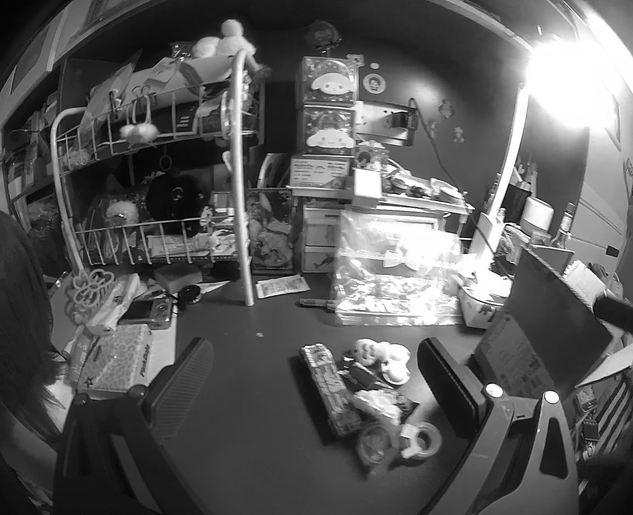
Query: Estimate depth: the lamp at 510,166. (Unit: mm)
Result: 351 mm
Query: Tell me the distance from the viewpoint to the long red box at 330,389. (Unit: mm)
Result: 237 mm
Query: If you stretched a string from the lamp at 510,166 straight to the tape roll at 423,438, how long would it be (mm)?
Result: 516 mm
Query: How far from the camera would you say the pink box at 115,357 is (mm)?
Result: 213 mm
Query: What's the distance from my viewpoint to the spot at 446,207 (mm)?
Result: 387 mm
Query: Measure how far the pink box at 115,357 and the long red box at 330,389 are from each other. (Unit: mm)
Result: 269 mm
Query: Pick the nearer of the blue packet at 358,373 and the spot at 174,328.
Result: The blue packet at 358,373
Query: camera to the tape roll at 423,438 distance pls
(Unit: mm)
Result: 195 mm
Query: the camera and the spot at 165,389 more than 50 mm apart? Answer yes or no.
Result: Yes
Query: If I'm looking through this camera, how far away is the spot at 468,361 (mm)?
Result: 280 mm
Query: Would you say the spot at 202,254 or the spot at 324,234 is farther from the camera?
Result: The spot at 324,234
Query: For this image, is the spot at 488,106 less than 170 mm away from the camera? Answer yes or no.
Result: No
